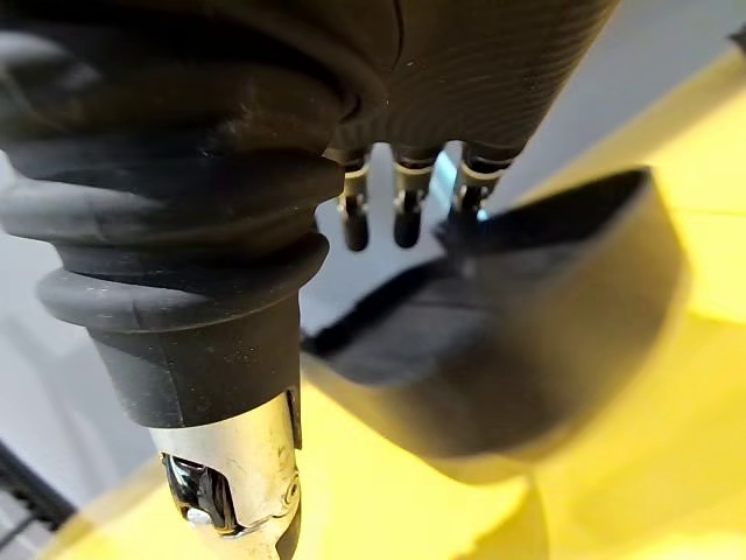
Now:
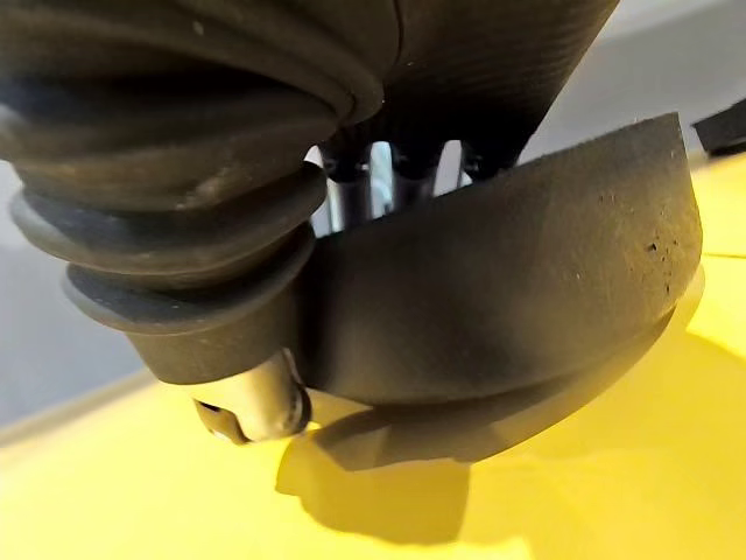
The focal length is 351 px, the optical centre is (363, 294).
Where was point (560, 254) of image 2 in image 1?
[607, 254]
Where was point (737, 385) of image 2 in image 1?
out of view
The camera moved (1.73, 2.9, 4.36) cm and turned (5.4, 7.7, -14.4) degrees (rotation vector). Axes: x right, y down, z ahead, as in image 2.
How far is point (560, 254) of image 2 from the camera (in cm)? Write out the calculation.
In image 1: (607, 254)
Lens distortion: small
Without the rotation = (607, 254) rotated by (-5.4, -7.7, 14.4) degrees = (541, 340)
Disparity in y = 340 - 254 = 86 px
Pixels from centre = 340 - 294 = 46 px
Depth = (focal length × move down - pixels from centre × move ahead) / disparity = (351 × 2.9 - 46 × 4.36) / 86 = (1017.9 - 200.56) / 86 = 817.34 / 86 = 9.5 cm
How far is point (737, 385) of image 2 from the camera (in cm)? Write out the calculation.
In image 1: out of view, so can't triangulate
Depth ≈ 10.8 cm
